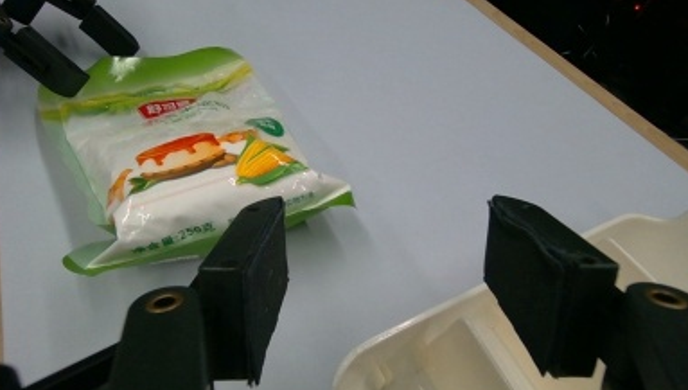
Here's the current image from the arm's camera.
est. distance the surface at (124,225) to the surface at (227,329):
0.147 m.
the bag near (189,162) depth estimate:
0.208 m.
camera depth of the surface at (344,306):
0.220 m.
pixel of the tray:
(475,340)
